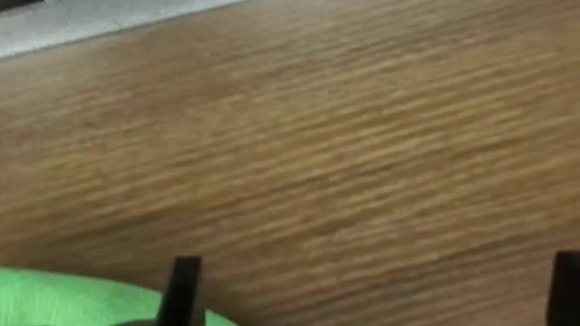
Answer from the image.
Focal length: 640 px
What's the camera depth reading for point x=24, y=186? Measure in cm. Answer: about 21.3 cm
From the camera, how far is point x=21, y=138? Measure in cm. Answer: about 21.1 cm
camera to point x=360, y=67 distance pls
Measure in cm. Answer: about 22.9 cm
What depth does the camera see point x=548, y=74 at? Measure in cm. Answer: about 24.2 cm
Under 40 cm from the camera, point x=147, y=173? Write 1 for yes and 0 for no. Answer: 1
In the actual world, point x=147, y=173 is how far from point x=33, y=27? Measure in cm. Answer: about 75.1 cm
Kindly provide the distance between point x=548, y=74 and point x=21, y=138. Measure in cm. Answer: about 18.8 cm
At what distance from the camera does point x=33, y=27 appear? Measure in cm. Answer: about 88.1 cm
